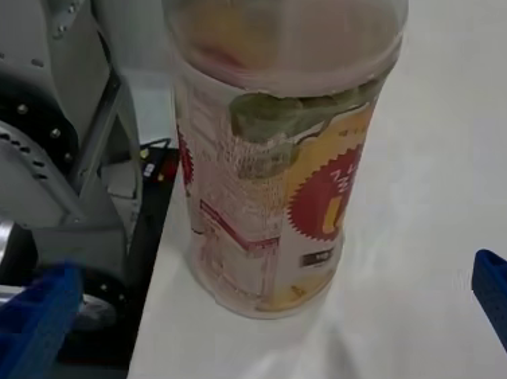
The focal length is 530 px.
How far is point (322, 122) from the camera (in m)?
0.139
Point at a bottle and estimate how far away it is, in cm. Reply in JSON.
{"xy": [283, 20], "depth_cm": 11.9}
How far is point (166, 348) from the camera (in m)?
0.214
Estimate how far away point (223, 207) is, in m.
0.174
